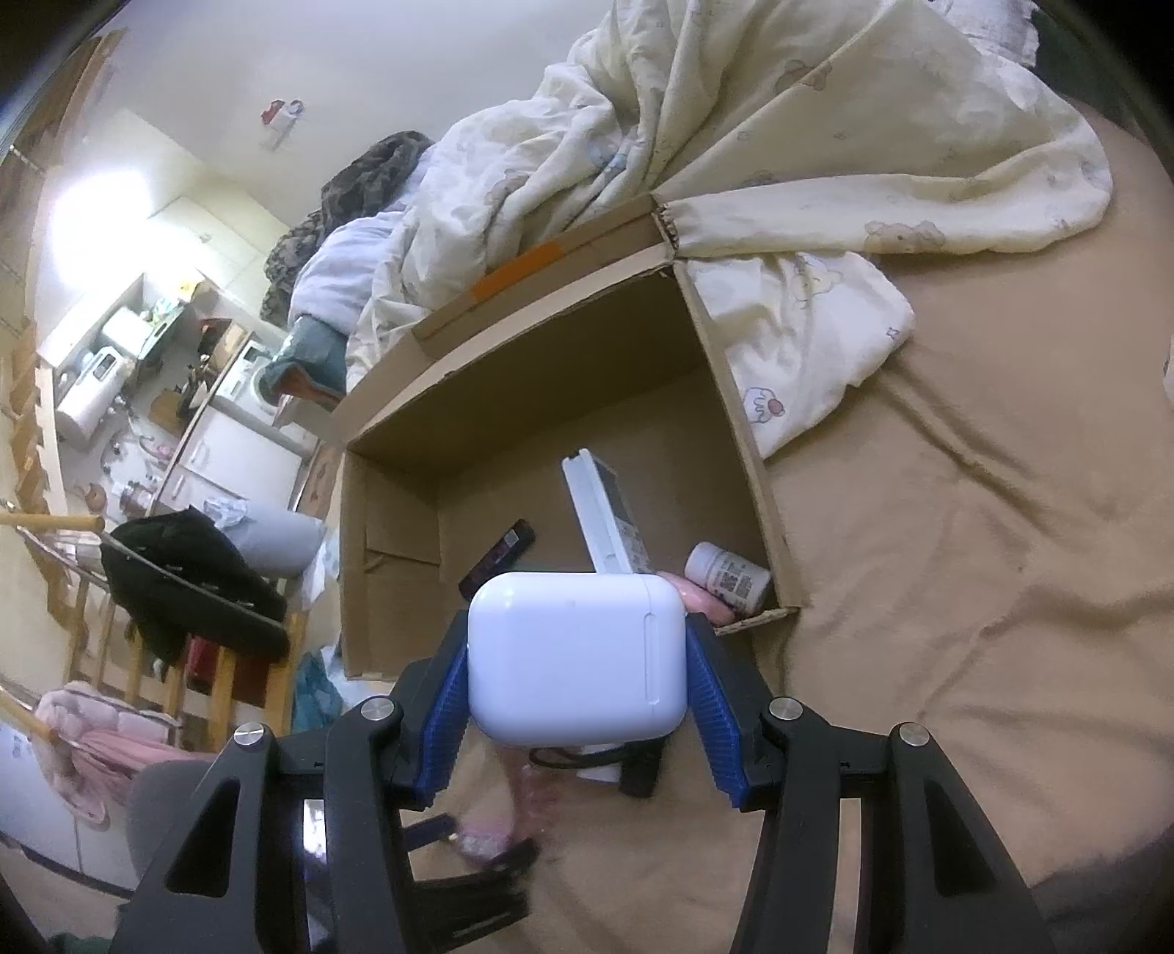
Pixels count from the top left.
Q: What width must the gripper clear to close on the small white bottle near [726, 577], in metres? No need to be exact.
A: ~0.03 metres
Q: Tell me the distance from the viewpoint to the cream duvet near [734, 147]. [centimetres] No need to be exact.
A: ~29 centimetres
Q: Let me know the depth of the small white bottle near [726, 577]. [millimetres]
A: ~234 millimetres
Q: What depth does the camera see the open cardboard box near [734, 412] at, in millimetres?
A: ~180 millimetres
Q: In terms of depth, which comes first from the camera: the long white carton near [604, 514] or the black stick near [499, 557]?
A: the long white carton
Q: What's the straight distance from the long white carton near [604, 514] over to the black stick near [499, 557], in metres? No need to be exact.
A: ~0.11 metres
